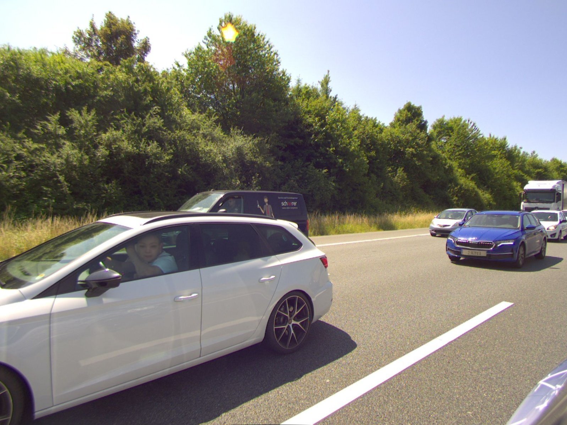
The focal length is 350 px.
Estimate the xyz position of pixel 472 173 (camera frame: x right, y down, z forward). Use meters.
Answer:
(27.85, -5.55, 53.29)

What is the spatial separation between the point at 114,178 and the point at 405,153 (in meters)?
33.0

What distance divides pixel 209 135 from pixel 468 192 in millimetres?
35123

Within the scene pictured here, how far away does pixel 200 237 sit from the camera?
3.01 meters

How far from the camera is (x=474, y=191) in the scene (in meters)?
43.7

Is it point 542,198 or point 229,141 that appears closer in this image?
point 229,141

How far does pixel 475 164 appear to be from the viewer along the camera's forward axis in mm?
52775

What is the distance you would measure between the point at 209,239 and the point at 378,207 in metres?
29.2

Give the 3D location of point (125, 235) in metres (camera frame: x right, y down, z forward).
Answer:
(-1.21, 0.17, 2.64)

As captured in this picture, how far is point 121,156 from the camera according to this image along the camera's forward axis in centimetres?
1525

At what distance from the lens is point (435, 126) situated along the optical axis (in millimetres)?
58259

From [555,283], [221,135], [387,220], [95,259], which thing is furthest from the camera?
[387,220]

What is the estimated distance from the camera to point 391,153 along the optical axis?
1595 inches

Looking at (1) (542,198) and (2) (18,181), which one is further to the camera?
(1) (542,198)

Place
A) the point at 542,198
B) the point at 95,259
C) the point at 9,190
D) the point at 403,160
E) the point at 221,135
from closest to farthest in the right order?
the point at 95,259 < the point at 9,190 < the point at 221,135 < the point at 542,198 < the point at 403,160

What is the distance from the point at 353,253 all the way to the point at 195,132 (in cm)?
1235

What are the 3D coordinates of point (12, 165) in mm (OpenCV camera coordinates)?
(-10535, -1753, 13198)

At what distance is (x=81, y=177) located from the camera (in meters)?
14.7

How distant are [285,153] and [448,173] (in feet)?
100

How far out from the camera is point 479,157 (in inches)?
2213

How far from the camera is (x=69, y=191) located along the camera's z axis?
13.2 m

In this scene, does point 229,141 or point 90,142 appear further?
point 229,141

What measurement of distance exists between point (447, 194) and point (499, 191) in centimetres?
1519
